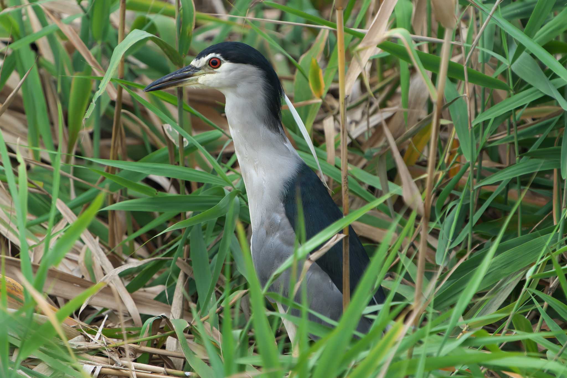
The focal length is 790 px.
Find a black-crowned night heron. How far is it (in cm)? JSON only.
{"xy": [273, 175], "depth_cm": 112.9}
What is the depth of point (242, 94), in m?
1.148
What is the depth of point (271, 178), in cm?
112.7
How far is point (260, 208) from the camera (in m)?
1.118
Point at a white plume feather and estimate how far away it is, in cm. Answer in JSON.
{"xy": [305, 134], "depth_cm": 99.6}
